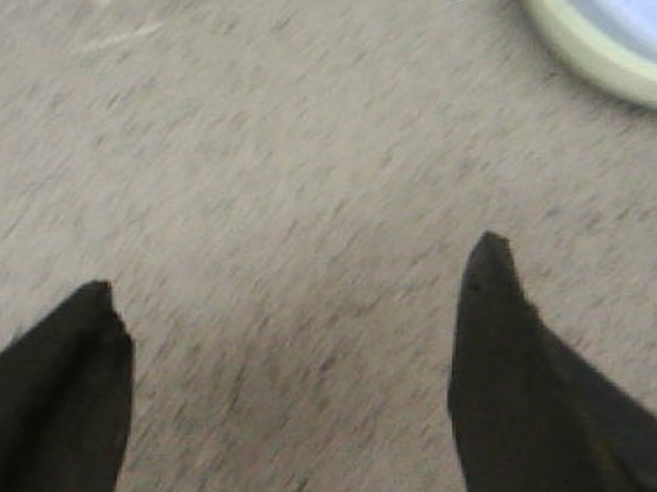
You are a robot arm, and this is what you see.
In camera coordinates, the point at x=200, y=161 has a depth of 33 centimeters.
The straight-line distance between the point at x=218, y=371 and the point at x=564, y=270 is 13 centimeters.
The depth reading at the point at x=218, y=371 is 31 centimeters.
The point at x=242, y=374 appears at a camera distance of 31 centimeters.
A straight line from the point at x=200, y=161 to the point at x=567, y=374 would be 25 centimeters long.
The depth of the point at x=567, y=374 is 9 centimeters.
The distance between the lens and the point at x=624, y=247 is 32 centimeters.
